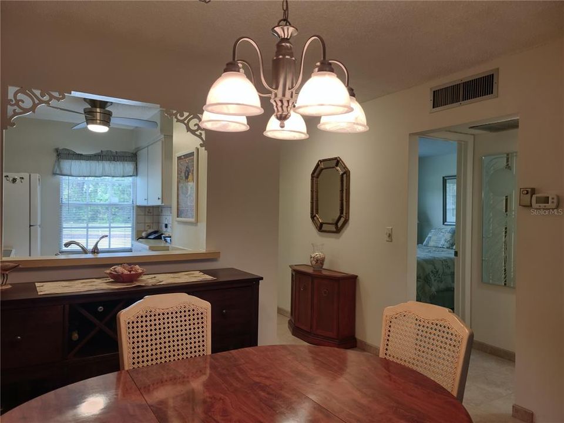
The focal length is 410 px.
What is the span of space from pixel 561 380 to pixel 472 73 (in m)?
2.12

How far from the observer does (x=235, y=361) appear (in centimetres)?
160

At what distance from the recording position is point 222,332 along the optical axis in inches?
99.1

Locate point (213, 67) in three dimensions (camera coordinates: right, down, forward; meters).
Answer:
(-0.50, -1.05, 2.98)

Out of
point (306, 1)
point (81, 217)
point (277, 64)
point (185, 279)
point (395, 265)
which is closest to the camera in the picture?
point (277, 64)

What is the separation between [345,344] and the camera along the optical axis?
12.9ft

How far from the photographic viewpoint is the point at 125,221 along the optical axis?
6090mm

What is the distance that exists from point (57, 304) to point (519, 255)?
2.77 metres

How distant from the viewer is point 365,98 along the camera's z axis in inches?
152

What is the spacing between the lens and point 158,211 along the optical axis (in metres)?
6.16

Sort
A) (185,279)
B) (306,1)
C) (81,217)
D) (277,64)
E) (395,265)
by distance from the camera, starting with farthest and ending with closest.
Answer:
(81,217) → (395,265) → (185,279) → (306,1) → (277,64)

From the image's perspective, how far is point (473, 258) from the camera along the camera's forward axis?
13.0 feet

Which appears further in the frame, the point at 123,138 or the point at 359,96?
the point at 123,138

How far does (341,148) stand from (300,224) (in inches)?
42.8

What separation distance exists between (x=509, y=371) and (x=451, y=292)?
1.22 meters

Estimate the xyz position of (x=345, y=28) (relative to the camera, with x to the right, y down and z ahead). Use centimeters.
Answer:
(37, -106, 238)

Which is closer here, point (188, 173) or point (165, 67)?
point (165, 67)

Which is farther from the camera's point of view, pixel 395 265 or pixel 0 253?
pixel 395 265

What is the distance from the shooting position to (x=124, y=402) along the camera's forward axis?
1231mm

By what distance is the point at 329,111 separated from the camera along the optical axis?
139cm

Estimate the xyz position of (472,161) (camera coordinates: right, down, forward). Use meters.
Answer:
(1.87, -0.49, 4.04)

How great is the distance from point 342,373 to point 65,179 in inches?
213

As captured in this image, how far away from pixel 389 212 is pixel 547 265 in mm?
1372
